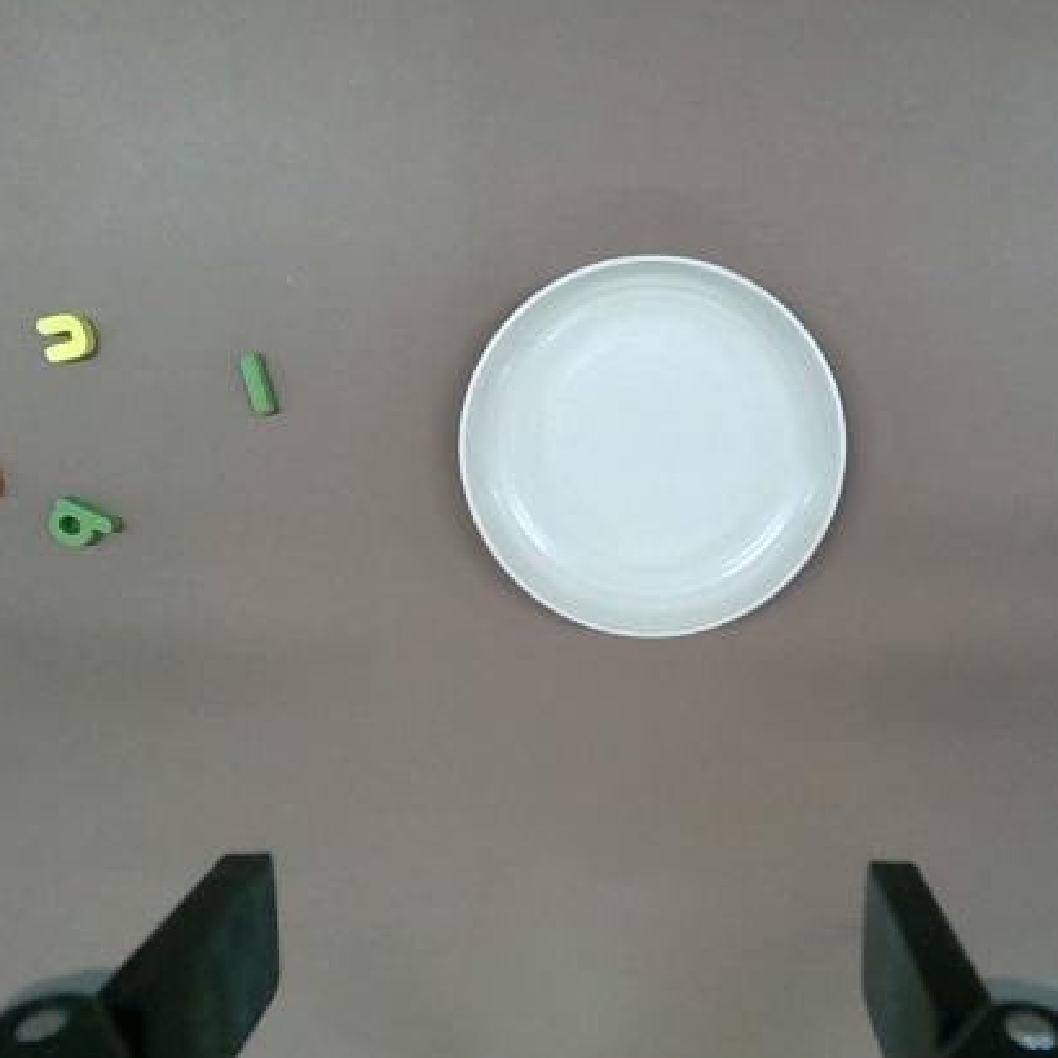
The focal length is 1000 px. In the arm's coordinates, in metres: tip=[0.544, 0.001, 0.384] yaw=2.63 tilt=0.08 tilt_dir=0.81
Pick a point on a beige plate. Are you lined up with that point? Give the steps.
Beige plate: at (653, 446)
Going straight down, the gripper lands at: (632, 492)
Gap right in the picture ≈ 0.011 m
Gap up in the picture ≈ 0.026 m
Picture right, in the arm's axes = (cos(yaw), sin(yaw)) = (cos(2.63), sin(2.63)) = (-0.872, 0.490)
Picture up, in the arm's axes = (-sin(yaw), cos(yaw)) = (-0.490, -0.872)
Move = gap right * picture right + gap up * picture up = 0.011 * (-0.872, 0.490) + 0.026 * (-0.490, -0.872) = (-0.022, -0.017) m
Goal = tip + move = (0.544, 0.001) + (-0.022, -0.017) = (0.522, -0.016) m
Length of the move = sqrt((-0.022)^2 + (-0.017)^2) = 0.028 m
Lined up (within 0.02 m)? 0.028 >= 0.02, so no
